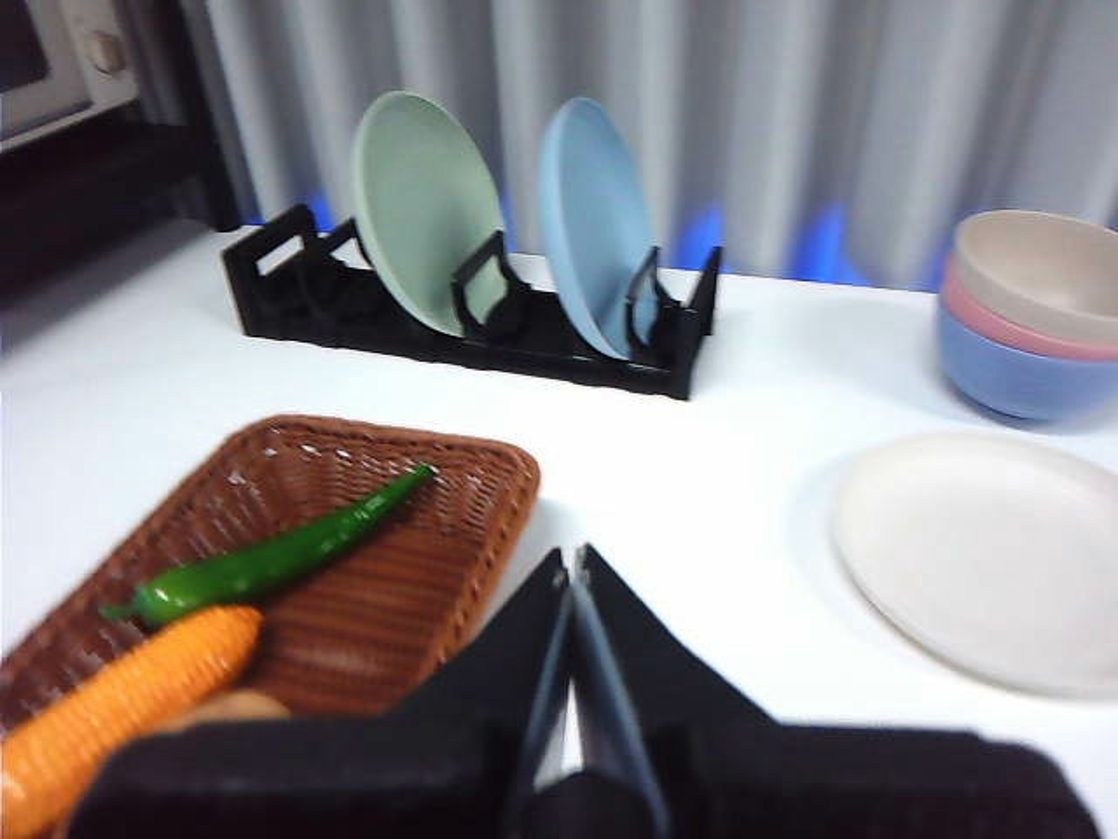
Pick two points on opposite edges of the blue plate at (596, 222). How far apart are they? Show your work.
True size ~ 19.5 cm
Opposite edges: (577, 98), (614, 357)
Size in pixels = sqrt((614 - 577)**2 + (357 - 98)**2) = 262 px
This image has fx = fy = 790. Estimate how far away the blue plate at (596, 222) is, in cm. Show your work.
Depth = focal length * true size / size in pixels = 790 * 19.5 / 262 = 58.8 cm
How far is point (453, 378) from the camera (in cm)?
65.2
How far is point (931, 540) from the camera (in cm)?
47.8
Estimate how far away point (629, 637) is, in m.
0.097
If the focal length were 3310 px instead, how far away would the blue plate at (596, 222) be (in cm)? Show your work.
Depth = focal length * true size / size in pixels = 3310 * 19.5 / 262 = 246.4 cm
